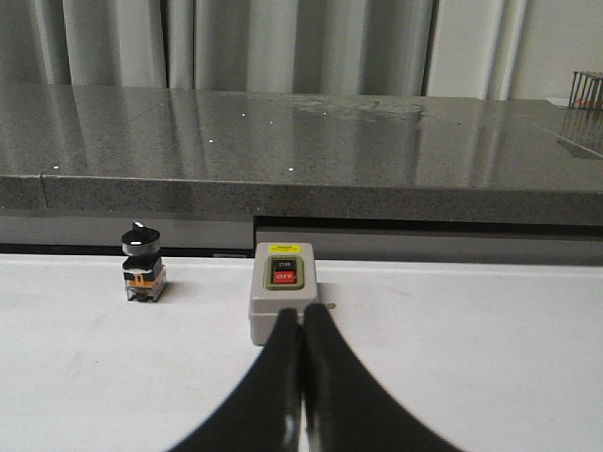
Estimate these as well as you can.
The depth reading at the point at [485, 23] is 105 cm.
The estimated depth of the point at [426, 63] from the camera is 111 cm.
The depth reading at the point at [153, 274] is 44 cm.
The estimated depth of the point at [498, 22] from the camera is 103 cm.
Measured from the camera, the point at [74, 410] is 33 cm away.
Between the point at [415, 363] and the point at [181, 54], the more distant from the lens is the point at [181, 54].
